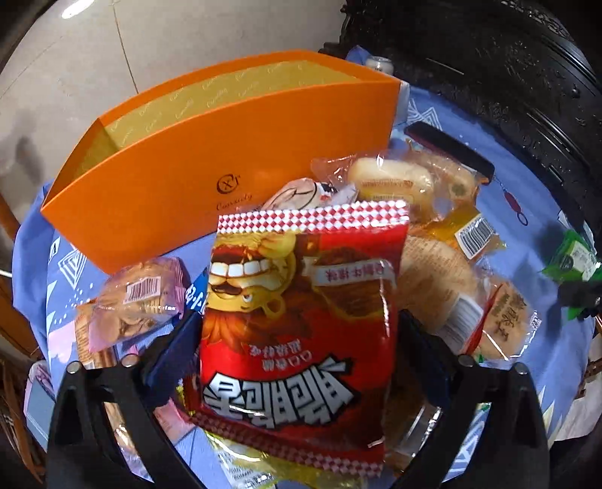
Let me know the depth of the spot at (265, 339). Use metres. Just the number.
0.083
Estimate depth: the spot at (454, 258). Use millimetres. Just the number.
130
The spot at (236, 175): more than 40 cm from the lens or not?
No
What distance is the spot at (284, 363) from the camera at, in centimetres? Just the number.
7.9
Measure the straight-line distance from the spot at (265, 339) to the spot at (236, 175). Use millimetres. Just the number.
135
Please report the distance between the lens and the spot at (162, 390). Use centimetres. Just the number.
6.2
